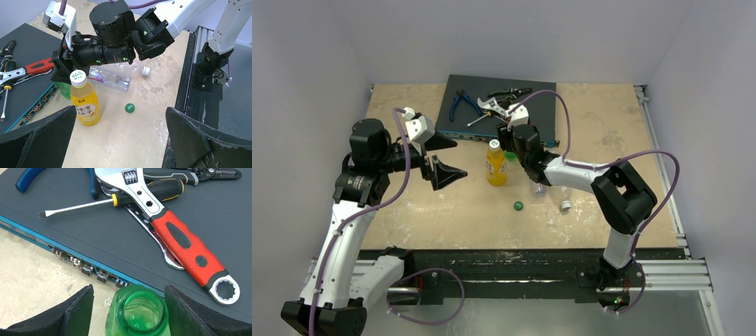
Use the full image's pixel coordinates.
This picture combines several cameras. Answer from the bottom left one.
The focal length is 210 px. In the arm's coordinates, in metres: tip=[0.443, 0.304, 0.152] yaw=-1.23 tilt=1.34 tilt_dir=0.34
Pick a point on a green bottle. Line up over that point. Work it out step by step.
Green bottle: pixel (137, 322)
Where the gripper would land: (128, 292)
Gap right in the picture: about 0.004 m
Gap up in the picture: about -0.021 m
Picture right, in the arm's axes = (cos(yaw), sin(yaw)) = (cos(-1.23), sin(-1.23)) = (0.334, -0.942)
Picture up, in the arm's axes = (-sin(yaw), cos(yaw)) = (0.942, 0.334)
Move = gap right * picture right + gap up * picture up = 0.004 * (0.334, -0.942) + (-0.021) * (0.942, 0.334) = (-0.018, -0.011) m
New position = tip + move = (0.443, 0.304) + (-0.018, -0.011) = (0.425, 0.293) m
Distance to move = sqrt((-0.018)^2 + (-0.011)^2) = 0.021 m
Lined up to begin with (within 0.02 m)? 0.021 >= 0.02, so no
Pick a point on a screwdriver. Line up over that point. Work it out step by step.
Screwdriver: pixel (84, 206)
Where the gripper would land: (128, 292)
Gap right in the picture: about -0.060 m
Gap up in the picture: about 0.143 m
Picture right, in the arm's axes = (cos(yaw), sin(yaw)) = (cos(-1.23), sin(-1.23)) = (0.334, -0.942)
Picture up, in the arm's axes = (-sin(yaw), cos(yaw)) = (0.942, 0.334)
Move = gap right * picture right + gap up * picture up = -0.060 * (0.334, -0.942) + 0.143 * (0.942, 0.334) = (0.115, 0.104) m
New position = tip + move = (0.443, 0.304) + (0.115, 0.104) = (0.558, 0.408) m
Distance to move = sqrt(0.115^2 + 0.104^2) = 0.155 m
Lined up to begin with (within 0.02 m)? 0.155 >= 0.02, so no
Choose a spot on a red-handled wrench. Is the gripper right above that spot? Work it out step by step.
Red-handled wrench: pixel (179, 239)
Where the gripper would land: (128, 292)
Gap right in the picture: about 0.060 m
Gap up in the picture: about 0.087 m
Picture right, in the arm's axes = (cos(yaw), sin(yaw)) = (cos(-1.23), sin(-1.23)) = (0.334, -0.942)
Picture up, in the arm's axes = (-sin(yaw), cos(yaw)) = (0.942, 0.334)
Move = gap right * picture right + gap up * picture up = 0.060 * (0.334, -0.942) + 0.087 * (0.942, 0.334) = (0.102, -0.027) m
New position = tip + move = (0.443, 0.304) + (0.102, -0.027) = (0.545, 0.277) m
Distance to move = sqrt(0.102^2 + (-0.027)^2) = 0.106 m
Lined up (within 0.02 m)? 0.106 >= 0.02, so no
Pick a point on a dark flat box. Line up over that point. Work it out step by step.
Dark flat box: pixel (237, 220)
Where the gripper would land: (128, 292)
Gap right in the picture: about 0.153 m
Gap up in the picture: about 0.136 m
Picture right, in the arm's axes = (cos(yaw), sin(yaw)) = (cos(-1.23), sin(-1.23)) = (0.334, -0.942)
Picture up, in the arm's axes = (-sin(yaw), cos(yaw)) = (0.942, 0.334)
Move = gap right * picture right + gap up * picture up = 0.153 * (0.334, -0.942) + 0.136 * (0.942, 0.334) = (0.179, -0.099) m
New position = tip + move = (0.443, 0.304) + (0.179, -0.099) = (0.622, 0.205) m
Distance to move = sqrt(0.179^2 + (-0.099)^2) = 0.205 m
Lined up to begin with (within 0.02 m)? 0.205 >= 0.02, so no
